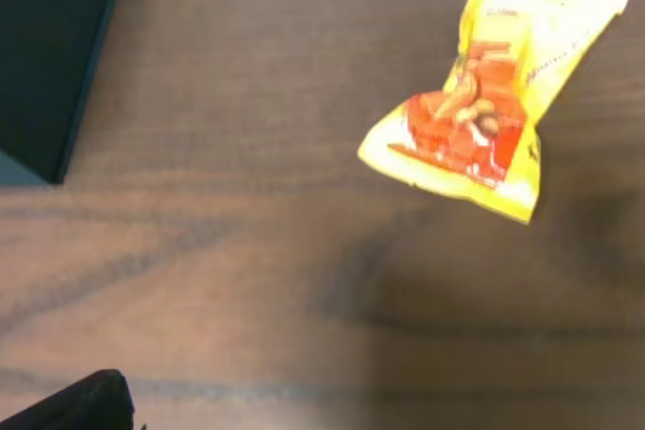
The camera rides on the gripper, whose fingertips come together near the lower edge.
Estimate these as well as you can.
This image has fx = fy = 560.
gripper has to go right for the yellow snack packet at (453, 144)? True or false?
True.
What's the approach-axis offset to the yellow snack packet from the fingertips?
About 11.9 cm.
